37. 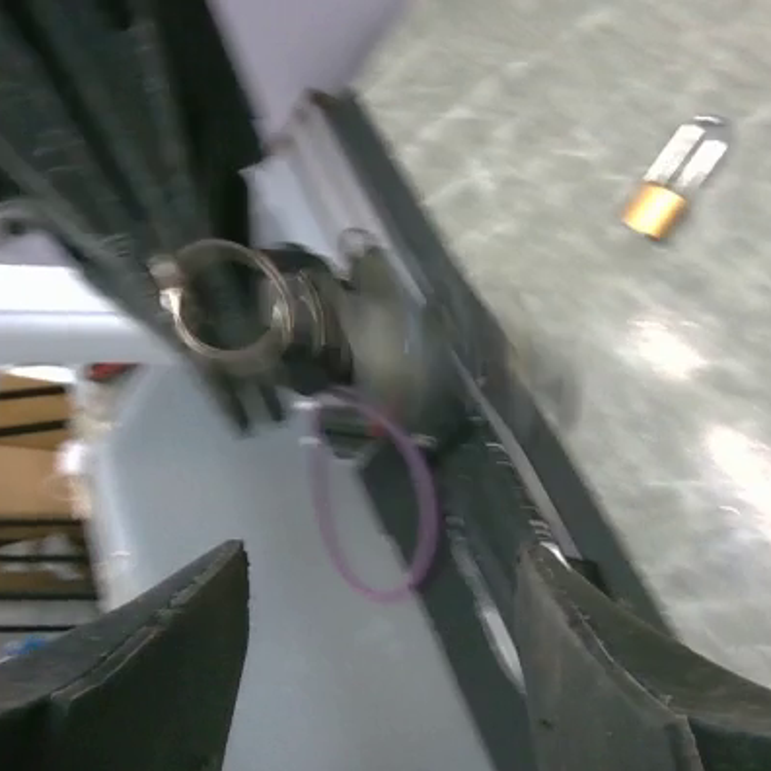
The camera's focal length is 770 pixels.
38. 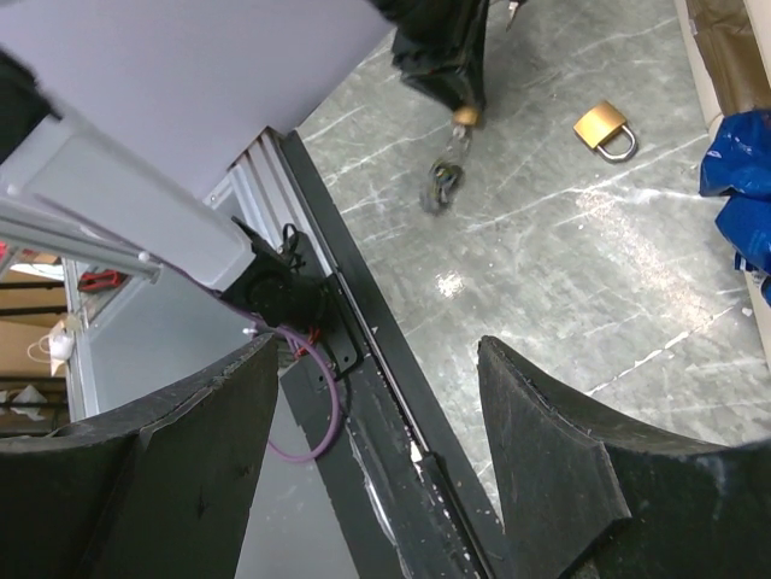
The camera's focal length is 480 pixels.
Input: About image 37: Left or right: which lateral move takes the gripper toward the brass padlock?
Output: right
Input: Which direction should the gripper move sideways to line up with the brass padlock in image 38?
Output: right
